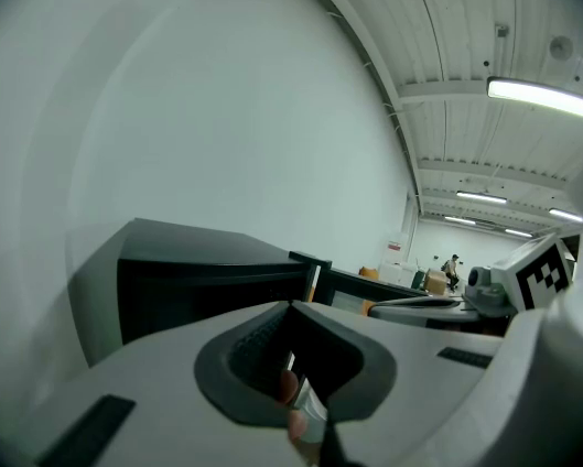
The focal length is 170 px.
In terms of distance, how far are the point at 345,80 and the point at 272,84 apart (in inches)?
29.02

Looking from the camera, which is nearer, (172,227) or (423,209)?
(172,227)

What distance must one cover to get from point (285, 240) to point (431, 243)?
18.874 ft

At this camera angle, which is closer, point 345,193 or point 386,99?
point 345,193

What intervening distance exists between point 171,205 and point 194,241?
0.794ft

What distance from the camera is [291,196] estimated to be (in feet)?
2.524

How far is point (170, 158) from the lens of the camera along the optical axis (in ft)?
1.270

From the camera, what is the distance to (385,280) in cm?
217.3

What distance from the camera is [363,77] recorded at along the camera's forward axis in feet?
3.444

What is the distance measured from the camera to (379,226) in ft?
6.101

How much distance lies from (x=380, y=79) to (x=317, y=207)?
5.421 ft

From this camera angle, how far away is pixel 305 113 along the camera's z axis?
710 millimetres

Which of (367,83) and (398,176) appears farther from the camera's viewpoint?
(398,176)

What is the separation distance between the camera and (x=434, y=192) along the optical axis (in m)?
3.557

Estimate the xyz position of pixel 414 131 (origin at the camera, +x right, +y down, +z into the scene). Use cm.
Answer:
(186.7, -149.2, 190.0)

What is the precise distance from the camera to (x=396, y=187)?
85.73 inches

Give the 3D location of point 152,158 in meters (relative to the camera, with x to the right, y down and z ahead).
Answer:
(-0.388, -0.205, 0.353)

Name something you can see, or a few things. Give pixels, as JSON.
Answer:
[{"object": "ribbed ceiling", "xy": [449, 42]}]
